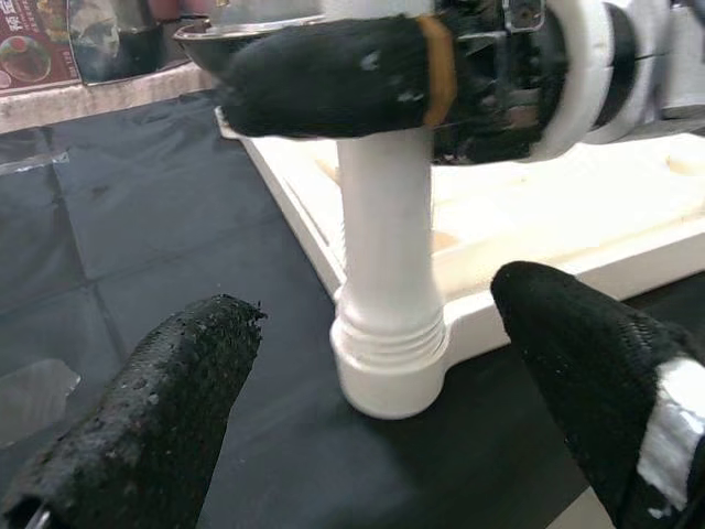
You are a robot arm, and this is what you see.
Between the spot at pixel 491,133 and the spot at pixel 528,291, the more distant from the lens is the spot at pixel 491,133.
Between the spot at pixel 102,274 and the spot at pixel 649,468, the more distant from the lens is the spot at pixel 102,274.
Between the spot at pixel 186,161 and the spot at pixel 149,509, the more distant from the lens is the spot at pixel 186,161.
The spot at pixel 140,139 sits 61.7 cm from the camera.
